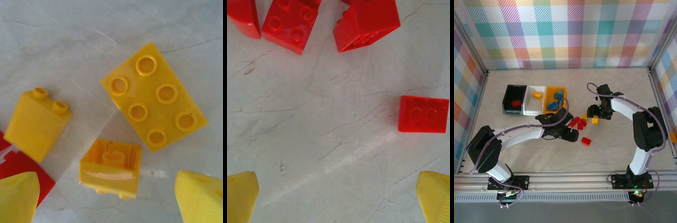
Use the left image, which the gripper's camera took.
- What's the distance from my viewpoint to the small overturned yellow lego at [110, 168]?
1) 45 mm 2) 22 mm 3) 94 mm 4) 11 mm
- 3) 94 mm
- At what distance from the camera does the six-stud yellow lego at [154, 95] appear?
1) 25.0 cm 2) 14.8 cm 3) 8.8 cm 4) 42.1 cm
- 3) 8.8 cm
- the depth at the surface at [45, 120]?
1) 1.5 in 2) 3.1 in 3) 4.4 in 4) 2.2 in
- 3) 4.4 in
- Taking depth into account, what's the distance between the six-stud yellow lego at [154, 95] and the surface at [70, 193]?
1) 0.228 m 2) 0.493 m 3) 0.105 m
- 3) 0.105 m
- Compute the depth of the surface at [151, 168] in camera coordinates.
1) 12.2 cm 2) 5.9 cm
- 1) 12.2 cm
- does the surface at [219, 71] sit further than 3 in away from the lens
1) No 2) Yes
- 2) Yes
